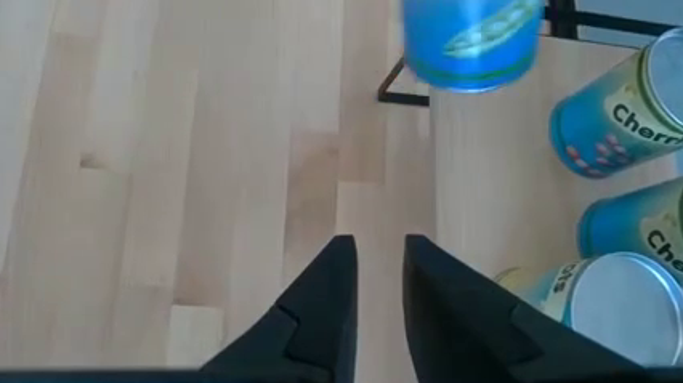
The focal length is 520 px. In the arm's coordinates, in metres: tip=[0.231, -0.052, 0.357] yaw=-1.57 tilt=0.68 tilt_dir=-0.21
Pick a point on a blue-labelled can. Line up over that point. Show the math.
Blue-labelled can: pixel (610, 294)
Where the gripper would land: (265, 324)
Gap right in the image ≈ 0.159 m
Gap up in the image ≈ 0.010 m
Image right, in the arm's axes = (cos(yaw), sin(yaw)) = (cos(-1.57), sin(-1.57)) = (0.001, -1.000)
Image up, in the arm's axes = (-sin(yaw), cos(yaw)) = (1.000, 0.001)
Move = gap right * image right + gap up * image up = 0.159 * (0.001, -1.000) + 0.010 * (1.000, 0.001) = (0.010, -0.159) m
Target = tip + move = (0.231, -0.052) + (0.010, -0.159) = (0.241, -0.211) m
Distance to move = sqrt(0.010^2 + (-0.159)^2) = 0.159 m
Lined up before the move (within 0.02 m)? 0.159 >= 0.02, so no
